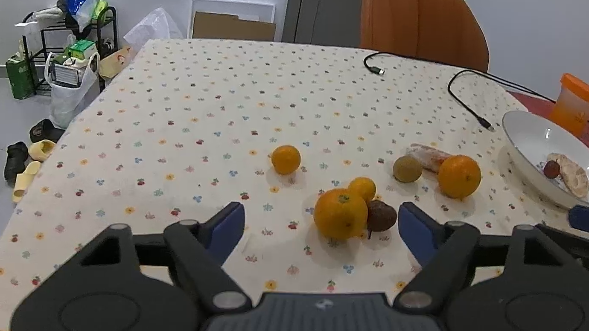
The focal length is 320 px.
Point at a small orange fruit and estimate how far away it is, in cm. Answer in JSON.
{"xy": [458, 173], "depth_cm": 27.2}
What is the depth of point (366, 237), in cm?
23.2
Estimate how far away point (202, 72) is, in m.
0.403
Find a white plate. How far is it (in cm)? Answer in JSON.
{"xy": [534, 137], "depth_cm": 40.6}
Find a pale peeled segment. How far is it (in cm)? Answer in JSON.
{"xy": [574, 175], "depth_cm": 33.1}
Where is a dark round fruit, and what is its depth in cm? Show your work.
Position in the image: (382, 216)
Edge pixels: (381, 232), (382, 202)
Apparent size = sqrt((382 - 381)**2 + (232 - 202)**2) = 30 px
Physical size ~ 2.3 cm
Distance from the camera = focal length * physical size / apparent size = 320 * 2.3 / 30 = 24.5 cm
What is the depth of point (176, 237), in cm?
8.5
